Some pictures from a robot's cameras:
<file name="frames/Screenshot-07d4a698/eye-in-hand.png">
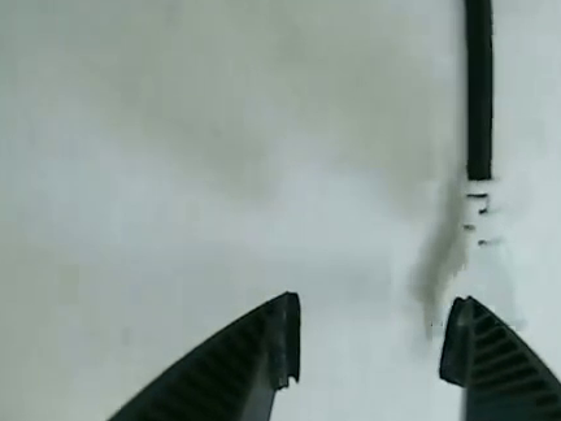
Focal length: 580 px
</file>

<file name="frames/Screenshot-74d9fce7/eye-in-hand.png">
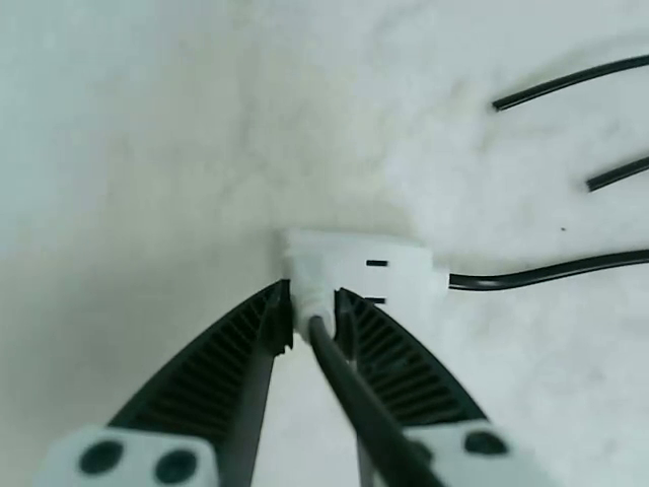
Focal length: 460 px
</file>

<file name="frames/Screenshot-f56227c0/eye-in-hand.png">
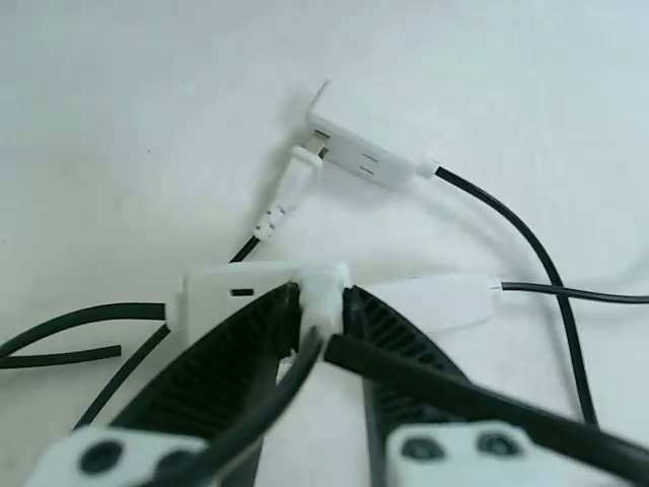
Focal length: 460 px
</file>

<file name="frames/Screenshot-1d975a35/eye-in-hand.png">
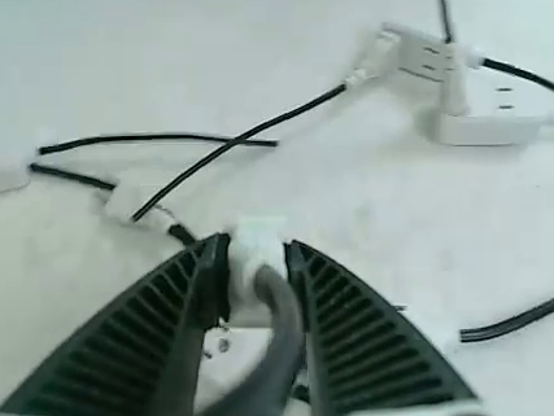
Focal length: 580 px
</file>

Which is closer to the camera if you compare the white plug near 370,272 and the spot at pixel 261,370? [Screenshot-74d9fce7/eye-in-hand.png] the spot at pixel 261,370
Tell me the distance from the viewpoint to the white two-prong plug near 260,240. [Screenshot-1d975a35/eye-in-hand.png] about 13.0 centimetres
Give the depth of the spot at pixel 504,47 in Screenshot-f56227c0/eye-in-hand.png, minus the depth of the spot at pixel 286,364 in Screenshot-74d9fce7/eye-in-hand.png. 7.7 centimetres
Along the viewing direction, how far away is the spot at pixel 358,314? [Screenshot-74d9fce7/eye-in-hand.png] about 12.1 centimetres
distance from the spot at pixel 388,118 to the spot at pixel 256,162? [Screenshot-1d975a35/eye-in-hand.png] about 7.6 centimetres
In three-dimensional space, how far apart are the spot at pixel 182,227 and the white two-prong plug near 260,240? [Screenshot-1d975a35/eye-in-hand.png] about 15.5 centimetres
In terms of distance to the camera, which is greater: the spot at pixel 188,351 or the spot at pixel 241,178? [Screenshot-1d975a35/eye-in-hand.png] the spot at pixel 241,178
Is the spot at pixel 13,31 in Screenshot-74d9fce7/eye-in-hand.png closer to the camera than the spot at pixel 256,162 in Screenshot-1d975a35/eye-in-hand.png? yes
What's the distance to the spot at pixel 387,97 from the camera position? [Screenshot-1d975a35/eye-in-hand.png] about 32.0 centimetres
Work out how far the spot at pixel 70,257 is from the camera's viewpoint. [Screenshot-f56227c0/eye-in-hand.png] about 19.1 centimetres
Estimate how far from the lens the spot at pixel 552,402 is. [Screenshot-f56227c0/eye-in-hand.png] about 18.3 centimetres
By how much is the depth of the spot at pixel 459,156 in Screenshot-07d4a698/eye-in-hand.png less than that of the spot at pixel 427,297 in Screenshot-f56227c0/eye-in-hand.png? 4.2 centimetres
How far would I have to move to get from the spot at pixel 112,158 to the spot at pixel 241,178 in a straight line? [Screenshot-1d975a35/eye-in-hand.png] about 7.3 centimetres
